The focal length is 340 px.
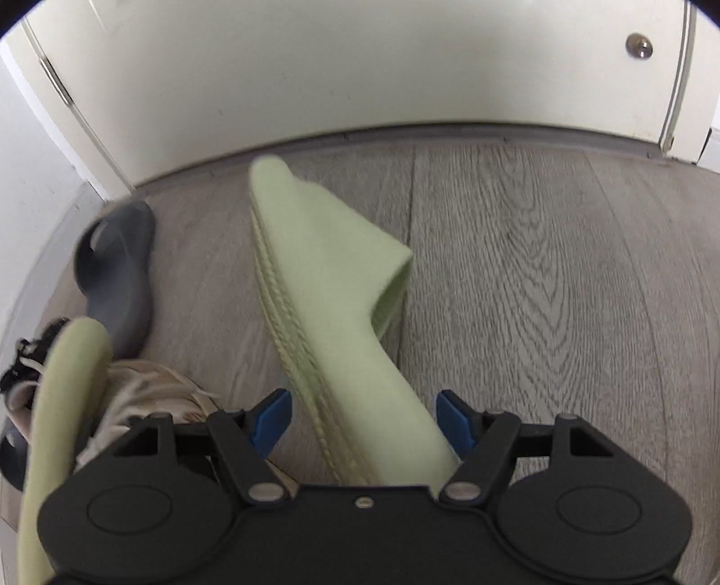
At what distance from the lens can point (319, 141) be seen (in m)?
0.37

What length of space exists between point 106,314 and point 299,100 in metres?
0.31

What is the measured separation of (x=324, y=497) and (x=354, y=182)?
1.031 feet

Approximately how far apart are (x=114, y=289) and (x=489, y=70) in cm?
45.5

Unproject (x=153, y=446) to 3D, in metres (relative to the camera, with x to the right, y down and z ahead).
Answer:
(-0.065, 0.041, 0.080)

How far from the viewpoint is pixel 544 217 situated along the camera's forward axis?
0.841ft

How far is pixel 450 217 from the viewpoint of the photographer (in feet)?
0.91

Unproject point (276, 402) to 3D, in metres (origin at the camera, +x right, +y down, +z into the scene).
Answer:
(-0.034, 0.035, 0.120)

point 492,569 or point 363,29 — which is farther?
point 363,29

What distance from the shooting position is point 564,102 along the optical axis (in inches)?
10.35

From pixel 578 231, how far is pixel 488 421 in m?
0.23

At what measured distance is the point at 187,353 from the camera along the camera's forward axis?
25.4 centimetres

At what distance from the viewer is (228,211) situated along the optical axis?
1.151 feet

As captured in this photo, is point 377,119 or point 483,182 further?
point 377,119

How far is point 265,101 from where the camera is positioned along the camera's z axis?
321 mm

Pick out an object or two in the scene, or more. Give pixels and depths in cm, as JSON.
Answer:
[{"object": "door", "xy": [360, 59], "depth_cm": 27.0}, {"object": "green foam slide", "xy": [333, 288], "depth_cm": 14.1}]

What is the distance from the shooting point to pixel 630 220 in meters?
0.23

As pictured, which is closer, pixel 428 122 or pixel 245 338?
pixel 245 338
